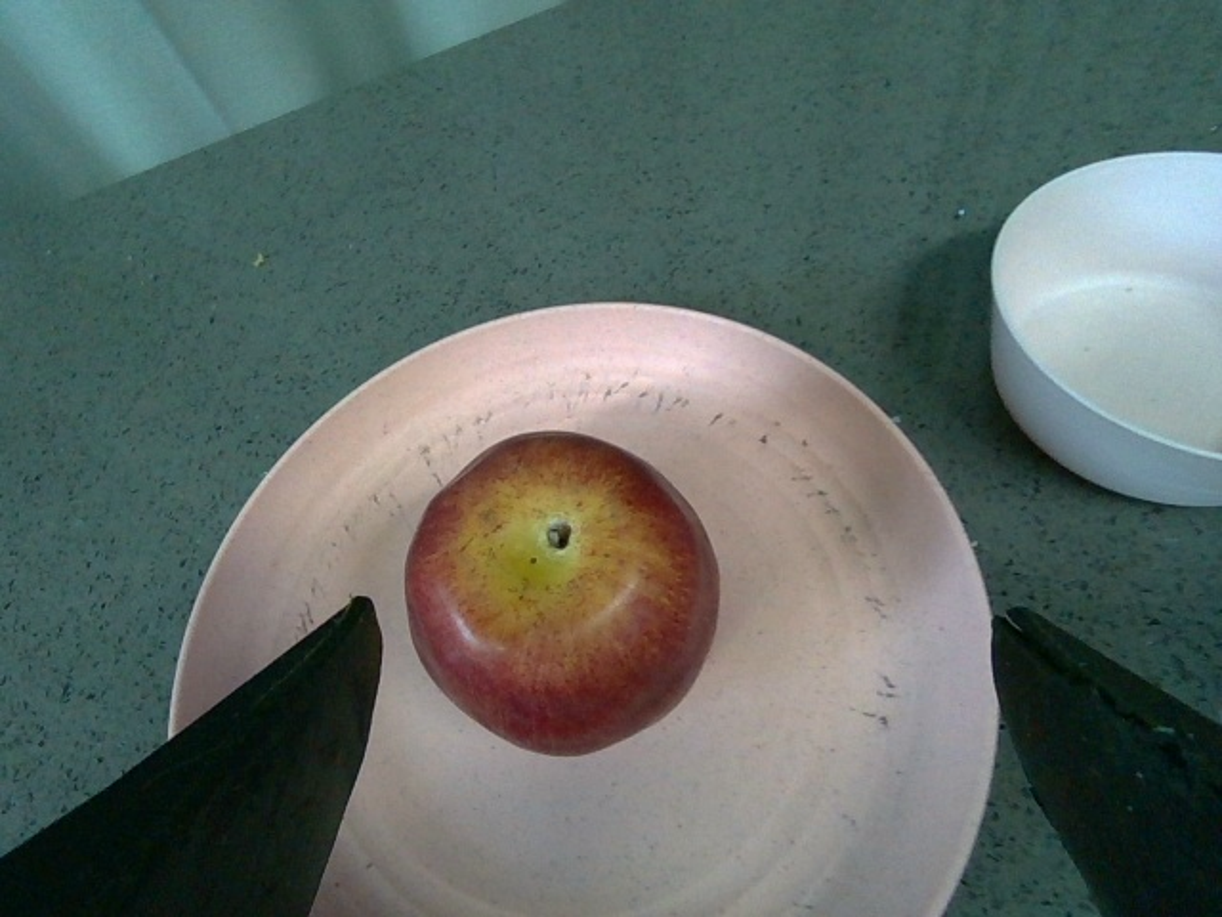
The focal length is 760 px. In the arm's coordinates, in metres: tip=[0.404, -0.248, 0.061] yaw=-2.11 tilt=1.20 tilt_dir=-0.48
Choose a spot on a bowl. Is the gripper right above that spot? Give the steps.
Bowl: pixel (1110, 256)
Where the gripper would land: (695, 841)
Gap right in the picture ≈ 0.159 m
Gap up in the picture ≈ 0.184 m
Picture right, in the arm's axes = (cos(yaw), sin(yaw)) = (cos(-2.11), sin(-2.11)) = (-0.513, -0.858)
Picture up, in the arm's axes = (-sin(yaw), cos(yaw)) = (0.858, -0.513)
Move = gap right * picture right + gap up * picture up = 0.159 * (-0.513, -0.858) + 0.184 * (0.858, -0.513) = (0.076, -0.231) m
New position = tip + move = (0.404, -0.248) + (0.076, -0.231) = (0.480, -0.479) m
Length of the move = sqrt(0.076^2 + (-0.231)^2) = 0.243 m
Lined up (within 0.02 m)? 0.243 >= 0.02, so no
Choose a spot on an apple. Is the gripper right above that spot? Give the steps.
Apple: pixel (562, 577)
Where the gripper would land: (695, 841)
Gap right in the picture ≈ -0.024 m
Gap up in the picture ≈ 0.037 m
Picture right, in the arm's axes = (cos(yaw), sin(yaw)) = (cos(-2.11), sin(-2.11)) = (-0.513, -0.858)
Picture up, in the arm's axes = (-sin(yaw), cos(yaw)) = (0.858, -0.513)
Move = gap right * picture right + gap up * picture up = -0.024 * (-0.513, -0.858) + 0.037 * (0.858, -0.513) = (0.044, 0.002) m
New position = tip + move = (0.404, -0.248) + (0.044, 0.002) = (0.448, -0.246) m
Length of the move = sqrt(0.044^2 + 0.002^2) = 0.044 m
Lined up (within 0.02 m)? 0.044 >= 0.02, so no
